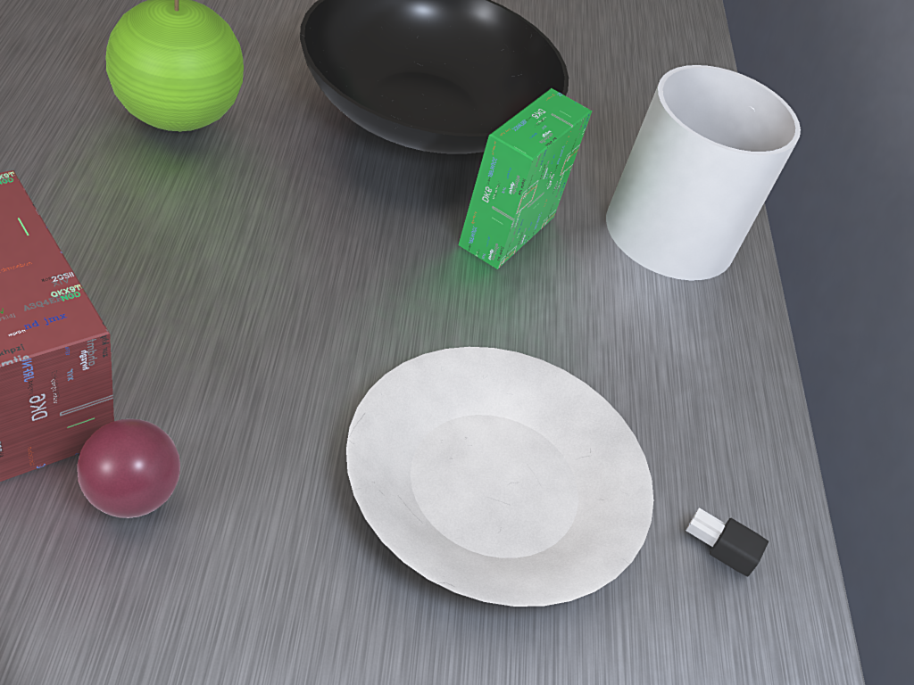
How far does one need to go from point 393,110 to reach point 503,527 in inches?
12.91

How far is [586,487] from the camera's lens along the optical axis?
52.0 centimetres

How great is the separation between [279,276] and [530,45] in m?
0.28

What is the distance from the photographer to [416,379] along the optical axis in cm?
53.2

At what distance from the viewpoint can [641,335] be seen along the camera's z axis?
0.61 m

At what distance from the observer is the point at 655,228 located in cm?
63.4

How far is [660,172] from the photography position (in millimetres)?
613

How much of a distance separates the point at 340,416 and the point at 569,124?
0.21 meters

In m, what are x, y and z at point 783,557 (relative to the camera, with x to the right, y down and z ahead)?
(0.163, 0.107, 0.524)

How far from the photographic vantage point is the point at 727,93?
2.134 ft

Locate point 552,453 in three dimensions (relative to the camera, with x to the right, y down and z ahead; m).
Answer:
(0.049, 0.056, 0.533)

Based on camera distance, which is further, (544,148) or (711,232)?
(711,232)

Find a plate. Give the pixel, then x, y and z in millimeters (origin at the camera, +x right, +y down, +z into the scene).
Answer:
(500, 476), at (21, 66, 516)

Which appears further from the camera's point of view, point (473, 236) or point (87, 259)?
point (473, 236)

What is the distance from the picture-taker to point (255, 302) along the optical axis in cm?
56.6

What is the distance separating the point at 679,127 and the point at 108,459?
0.35 metres

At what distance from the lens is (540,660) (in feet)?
1.50

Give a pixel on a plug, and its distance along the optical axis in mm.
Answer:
[729,541], 505 mm
